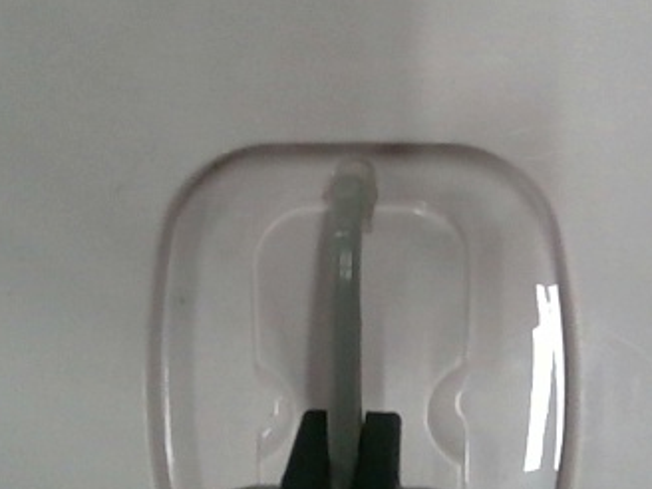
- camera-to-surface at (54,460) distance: 7.7 in
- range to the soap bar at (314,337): soap bar not found
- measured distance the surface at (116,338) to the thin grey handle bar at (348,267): 2.3 in
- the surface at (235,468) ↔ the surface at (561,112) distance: 4.5 in
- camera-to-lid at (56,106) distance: 7.0 in
